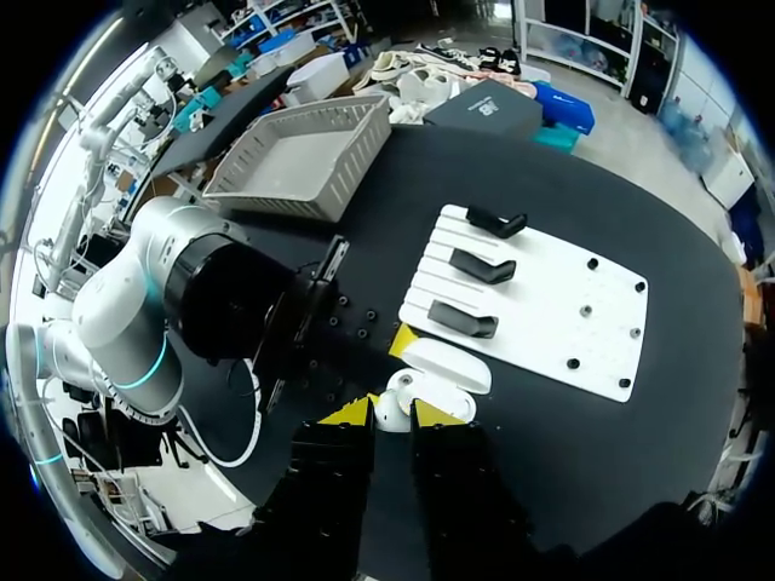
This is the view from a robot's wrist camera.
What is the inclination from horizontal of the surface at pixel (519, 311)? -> approximately 2°
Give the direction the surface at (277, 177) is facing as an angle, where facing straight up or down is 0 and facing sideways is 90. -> approximately 0°
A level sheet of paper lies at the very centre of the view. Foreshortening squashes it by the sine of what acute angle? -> approximately 65°
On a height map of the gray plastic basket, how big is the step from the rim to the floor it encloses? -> approximately 79 mm
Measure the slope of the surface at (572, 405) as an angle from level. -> approximately 0°
